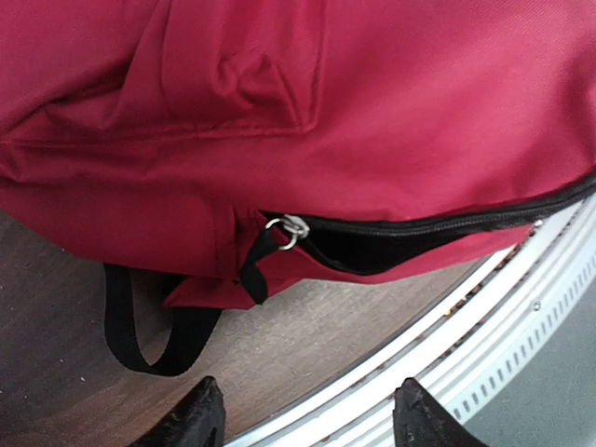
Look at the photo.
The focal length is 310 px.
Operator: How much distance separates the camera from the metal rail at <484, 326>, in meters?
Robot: About 0.231 m.
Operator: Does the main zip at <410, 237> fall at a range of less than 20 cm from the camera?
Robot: Yes.
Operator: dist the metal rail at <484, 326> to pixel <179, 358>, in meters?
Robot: About 0.236 m.
